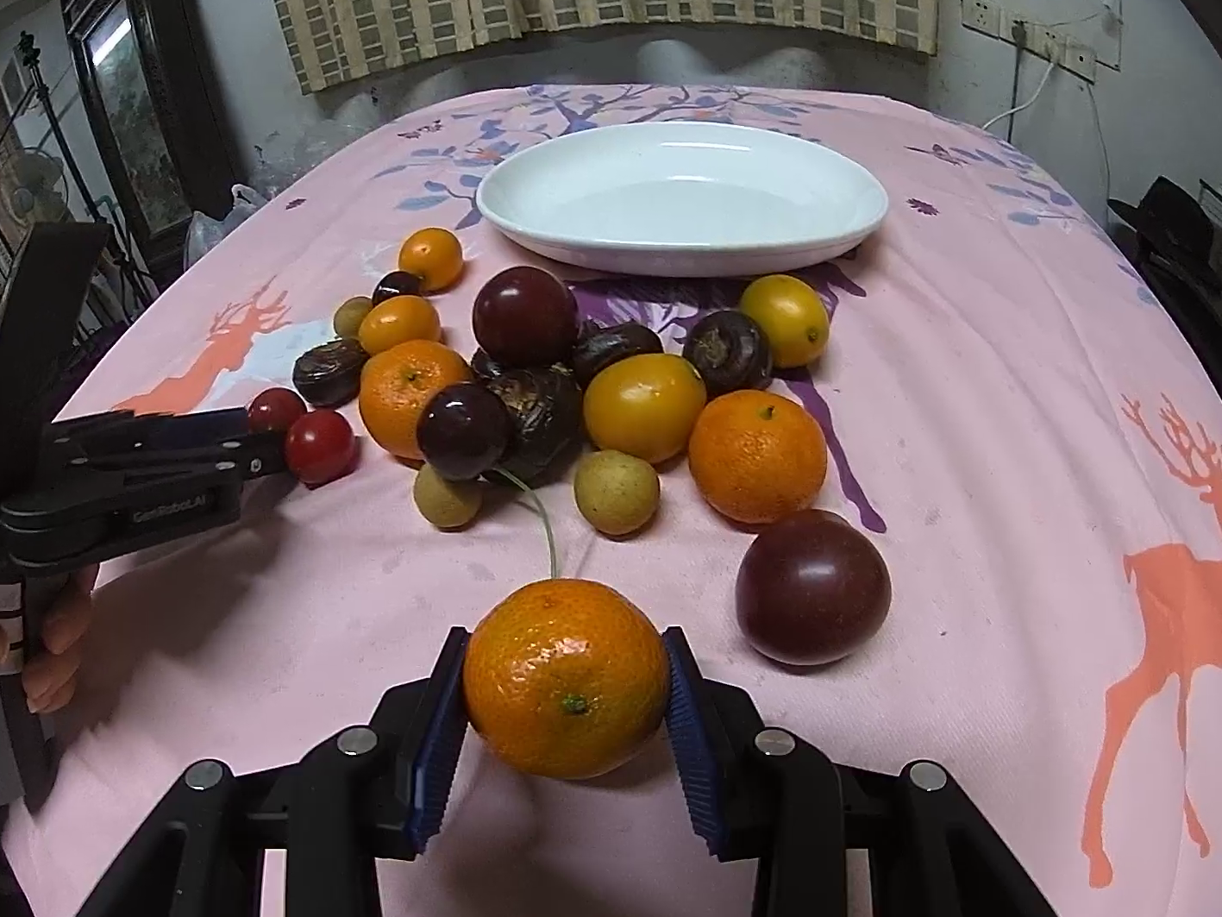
is the big orange at (x=567, y=676) over 9 centimetres wide
Yes or no?
Answer:
No
